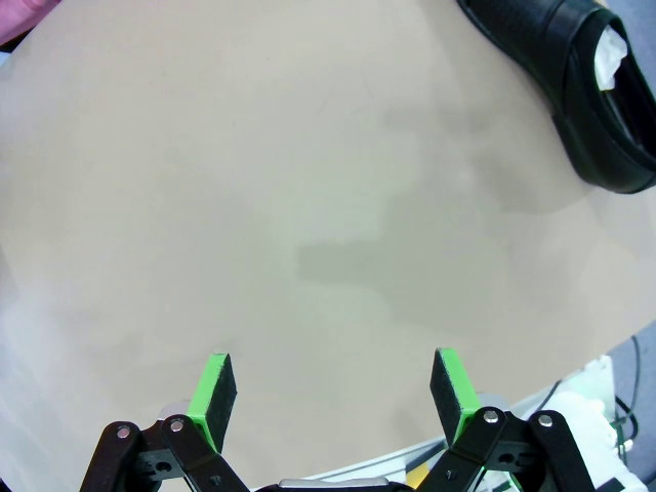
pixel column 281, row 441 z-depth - 34.1 centimetres.
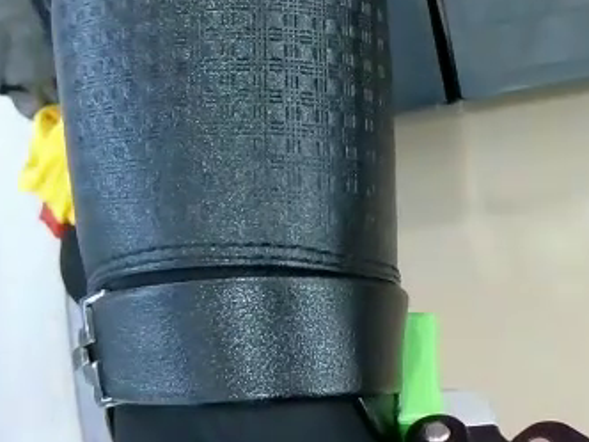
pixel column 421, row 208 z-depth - 42.3 centimetres.
